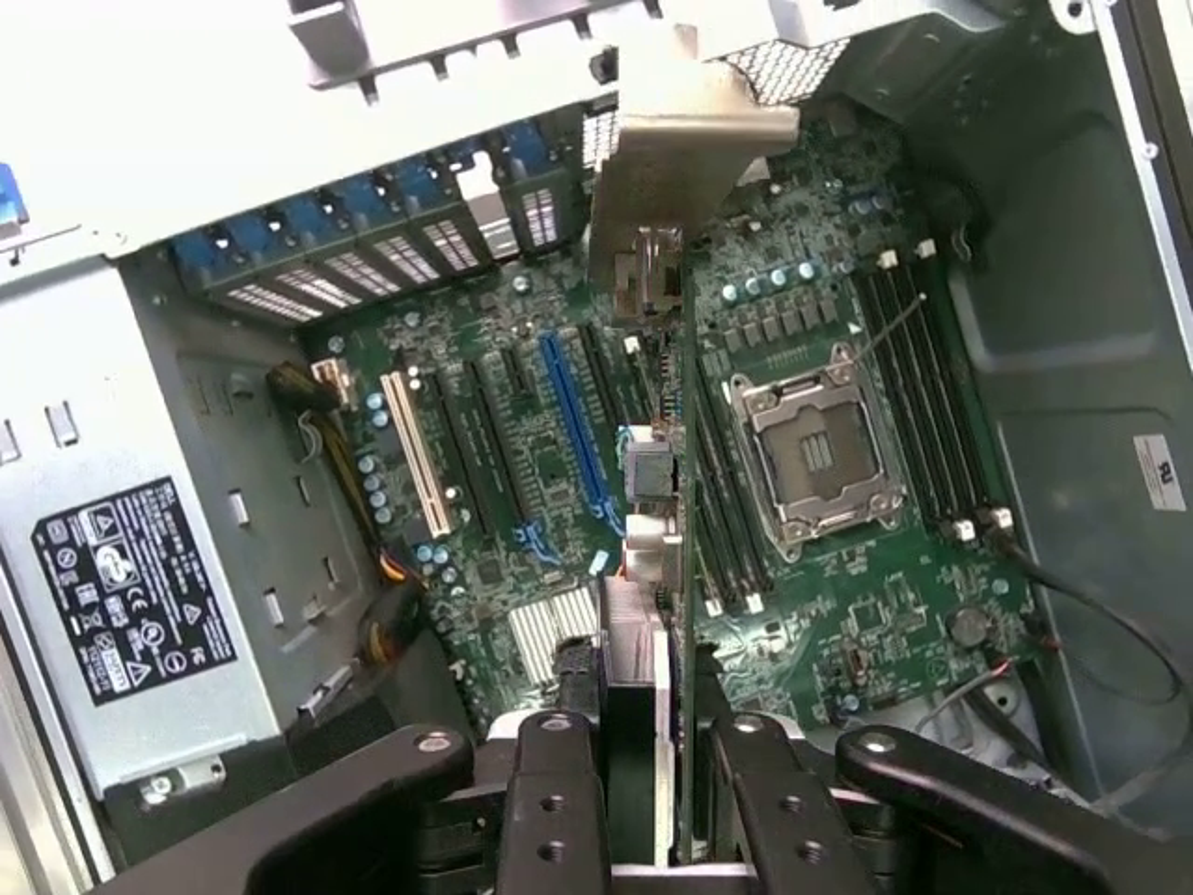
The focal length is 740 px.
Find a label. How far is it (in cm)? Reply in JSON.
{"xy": [131, 588], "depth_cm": 23.9}
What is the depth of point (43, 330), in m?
0.235
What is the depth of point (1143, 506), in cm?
29.4
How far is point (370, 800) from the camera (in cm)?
8.9
